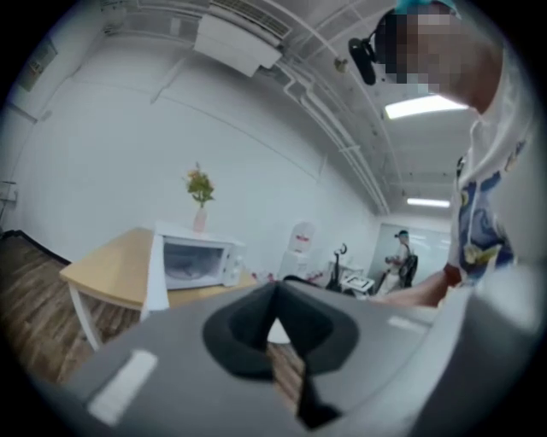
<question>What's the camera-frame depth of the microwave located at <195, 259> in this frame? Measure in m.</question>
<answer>~0.681 m</answer>
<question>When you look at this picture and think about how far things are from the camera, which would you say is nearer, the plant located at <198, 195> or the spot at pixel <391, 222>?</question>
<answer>the plant located at <198, 195></answer>
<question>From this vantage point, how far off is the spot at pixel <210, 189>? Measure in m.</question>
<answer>~0.598 m</answer>
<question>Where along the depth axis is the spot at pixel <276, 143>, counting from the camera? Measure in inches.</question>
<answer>~64.9 in</answer>
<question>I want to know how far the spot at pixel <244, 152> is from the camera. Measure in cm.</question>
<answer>~142.9 cm</answer>
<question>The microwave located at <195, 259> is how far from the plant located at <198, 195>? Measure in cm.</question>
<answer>~38.7 cm</answer>
